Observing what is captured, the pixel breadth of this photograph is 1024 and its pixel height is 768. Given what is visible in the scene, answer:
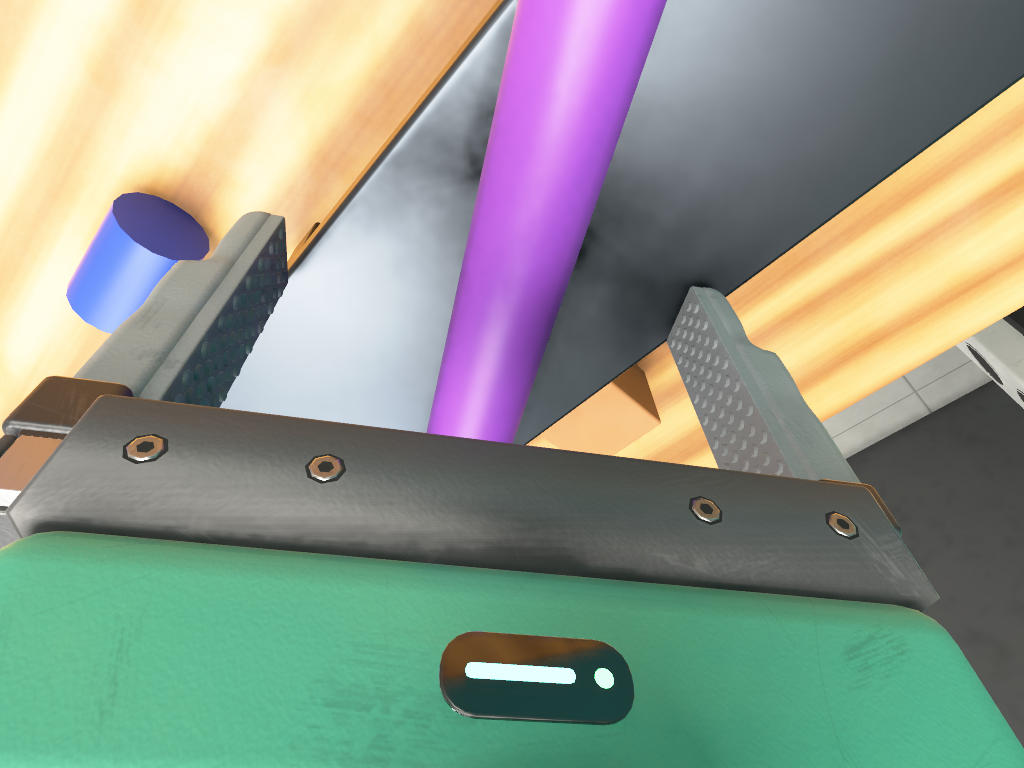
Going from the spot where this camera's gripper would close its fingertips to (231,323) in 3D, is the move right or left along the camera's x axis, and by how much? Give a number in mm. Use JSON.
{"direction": "left", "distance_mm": 52}

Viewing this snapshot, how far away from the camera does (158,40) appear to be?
0.250m

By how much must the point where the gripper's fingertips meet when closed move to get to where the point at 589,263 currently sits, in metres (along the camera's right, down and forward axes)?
(0.028, -0.006, 0.001)

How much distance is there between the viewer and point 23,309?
33.3cm

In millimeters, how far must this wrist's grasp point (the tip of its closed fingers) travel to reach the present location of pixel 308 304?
55

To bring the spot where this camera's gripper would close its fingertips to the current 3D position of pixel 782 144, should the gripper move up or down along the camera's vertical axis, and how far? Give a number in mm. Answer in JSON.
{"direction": "up", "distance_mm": 32}

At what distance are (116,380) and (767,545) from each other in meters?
0.100

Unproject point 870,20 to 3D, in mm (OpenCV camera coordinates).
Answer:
(79, -81, 128)

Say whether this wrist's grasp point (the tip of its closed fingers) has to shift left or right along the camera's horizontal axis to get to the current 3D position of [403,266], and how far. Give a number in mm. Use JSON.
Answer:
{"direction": "left", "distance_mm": 25}

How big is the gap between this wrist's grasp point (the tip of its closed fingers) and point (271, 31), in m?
0.181

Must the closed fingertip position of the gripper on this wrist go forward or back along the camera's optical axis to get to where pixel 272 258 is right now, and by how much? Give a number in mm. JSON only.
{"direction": "back", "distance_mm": 21}

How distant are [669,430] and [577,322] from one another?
257 mm

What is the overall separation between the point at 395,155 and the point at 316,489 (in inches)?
4.01

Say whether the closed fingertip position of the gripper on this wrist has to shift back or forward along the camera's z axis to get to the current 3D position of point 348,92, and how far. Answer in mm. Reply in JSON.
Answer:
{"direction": "forward", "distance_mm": 103}

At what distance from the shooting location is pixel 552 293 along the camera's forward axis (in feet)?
0.462

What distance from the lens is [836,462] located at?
113 millimetres

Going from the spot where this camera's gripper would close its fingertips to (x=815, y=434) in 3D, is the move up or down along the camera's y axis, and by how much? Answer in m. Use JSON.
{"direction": "down", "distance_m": 0.039}

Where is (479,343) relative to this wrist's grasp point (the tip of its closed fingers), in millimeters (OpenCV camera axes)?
(-3, 18, -14)

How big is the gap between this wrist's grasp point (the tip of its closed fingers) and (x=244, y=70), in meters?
0.187

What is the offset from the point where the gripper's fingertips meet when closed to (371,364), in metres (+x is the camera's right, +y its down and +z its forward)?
(-0.039, 0.022, 0.022)
